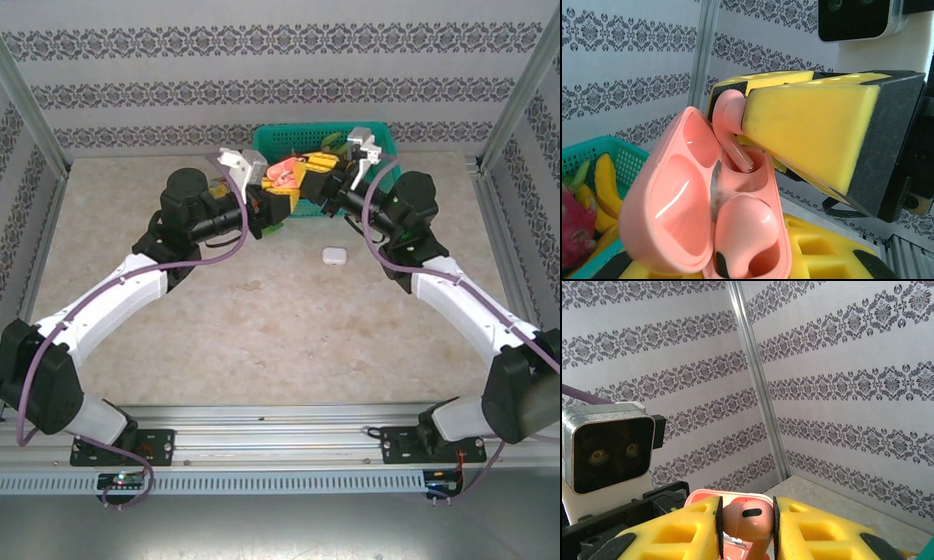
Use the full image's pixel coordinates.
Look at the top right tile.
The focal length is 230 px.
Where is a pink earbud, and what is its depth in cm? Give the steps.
Pixel: (729, 113)
Edges: (727, 90), (734, 161)
Span in the image = sqrt((734 - 727)^2 + (161 - 90)^2) = 71 px
Real span: about 2.6 cm
Depth = focal length * real span / span in the image = 230 * 2.6 / 71 = 8.4 cm
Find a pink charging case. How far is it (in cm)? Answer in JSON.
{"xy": [687, 203], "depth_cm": 5.8}
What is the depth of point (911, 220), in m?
0.614
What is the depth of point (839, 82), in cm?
7.5
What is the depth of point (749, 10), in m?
0.623
